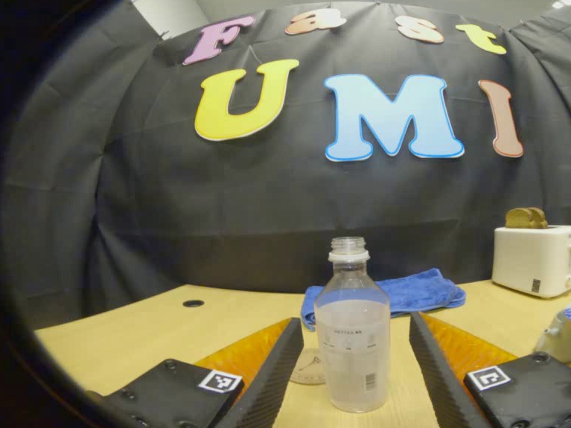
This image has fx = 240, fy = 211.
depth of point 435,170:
19.7 inches
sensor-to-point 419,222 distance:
20.1 inches
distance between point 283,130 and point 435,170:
16.5 inches
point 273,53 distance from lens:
25.5 inches
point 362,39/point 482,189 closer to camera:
point 482,189
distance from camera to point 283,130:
24.1 inches
